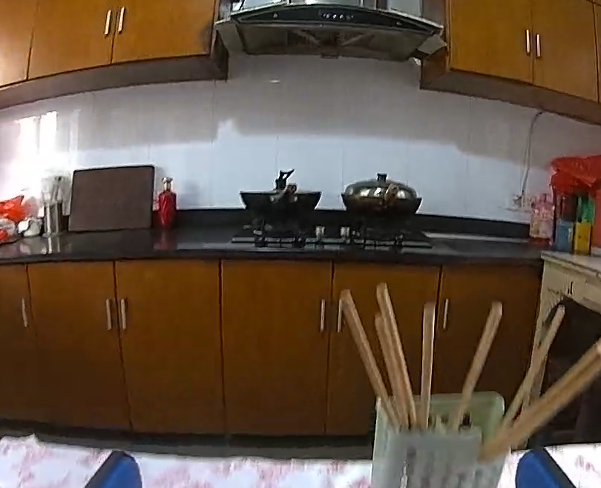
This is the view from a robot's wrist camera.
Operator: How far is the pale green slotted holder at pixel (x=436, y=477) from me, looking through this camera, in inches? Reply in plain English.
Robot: The pale green slotted holder at pixel (x=436, y=477) sits 14.1 inches from the camera.
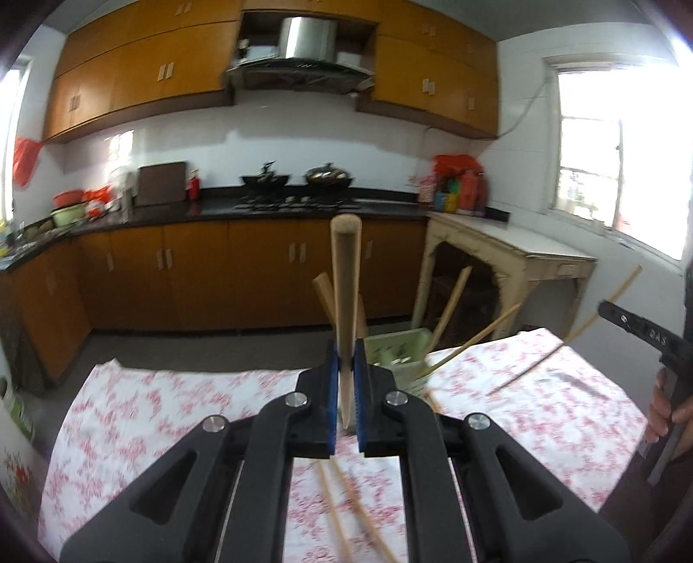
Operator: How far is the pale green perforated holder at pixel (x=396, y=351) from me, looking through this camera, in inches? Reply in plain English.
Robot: The pale green perforated holder at pixel (x=396, y=351) sits 15.2 inches from the camera.
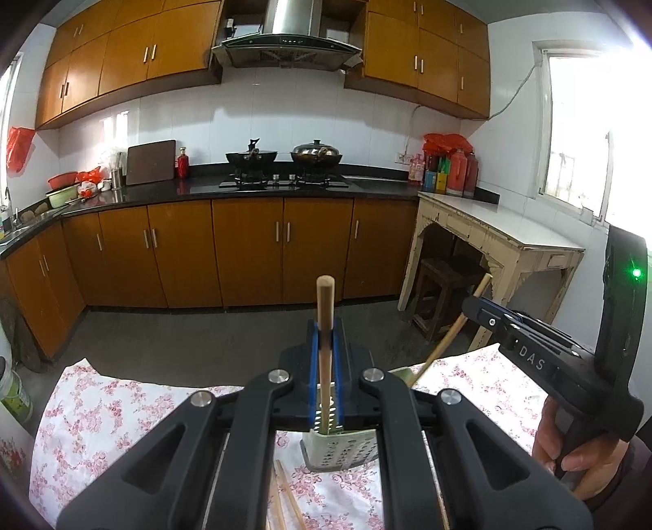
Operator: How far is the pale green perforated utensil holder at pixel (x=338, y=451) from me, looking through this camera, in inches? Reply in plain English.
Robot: The pale green perforated utensil holder at pixel (x=338, y=451) sits 8.6 inches from the camera.
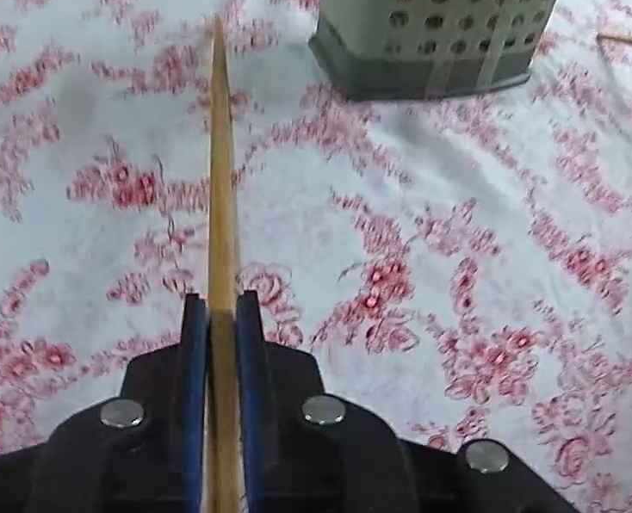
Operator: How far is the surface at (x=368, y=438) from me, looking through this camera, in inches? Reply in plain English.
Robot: The surface at (x=368, y=438) sits 3.1 inches from the camera.
